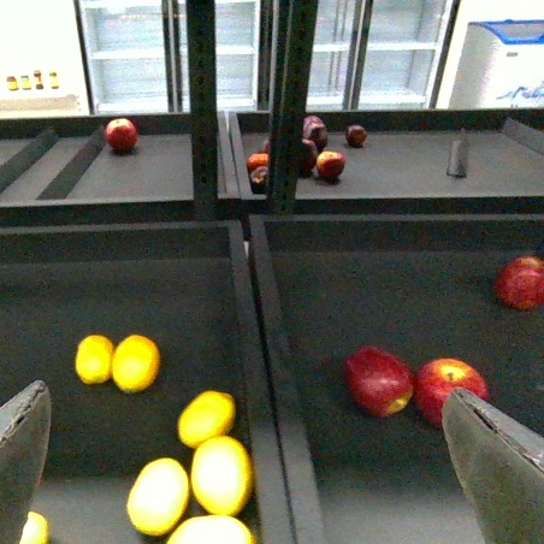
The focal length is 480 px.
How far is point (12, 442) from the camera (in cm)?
8.2
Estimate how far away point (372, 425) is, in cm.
60.3
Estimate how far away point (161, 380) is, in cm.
69.6
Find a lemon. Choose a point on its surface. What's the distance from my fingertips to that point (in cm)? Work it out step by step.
Where the fingertips would meet: pixel (245, 402), depth: about 10.0 cm
Lemon: pixel (157, 494), depth: about 48.5 cm
Forward = object depth - fingertip depth = 48.5 - 10.0 = 38.5 cm
Right of the fingertips: about -5.9 cm
Down from the fingertips: about 18.0 cm
Total distance = sqrt(forward^2 + right^2 + down^2) = sqrt(38.5^2 + (-5.9)^2 + 18.0^2) = 42.9 cm
